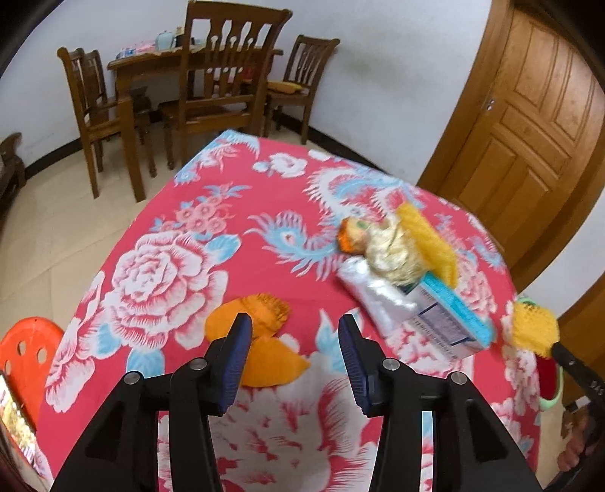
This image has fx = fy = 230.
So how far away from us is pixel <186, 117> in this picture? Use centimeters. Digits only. 73.8
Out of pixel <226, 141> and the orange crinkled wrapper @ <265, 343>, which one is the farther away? pixel <226, 141>
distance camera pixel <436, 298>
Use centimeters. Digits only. 15.7
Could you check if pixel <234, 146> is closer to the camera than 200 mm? Nope.
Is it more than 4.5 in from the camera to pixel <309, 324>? Yep.
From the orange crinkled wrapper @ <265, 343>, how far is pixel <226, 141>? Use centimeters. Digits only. 33.9
